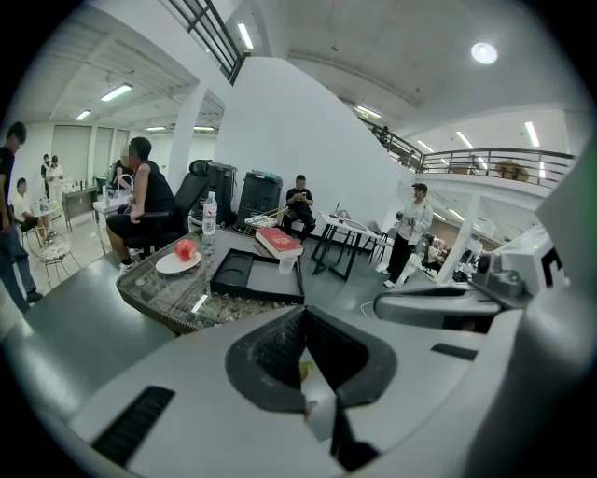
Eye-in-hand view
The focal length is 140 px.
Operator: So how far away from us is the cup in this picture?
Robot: Around 0.55 meters
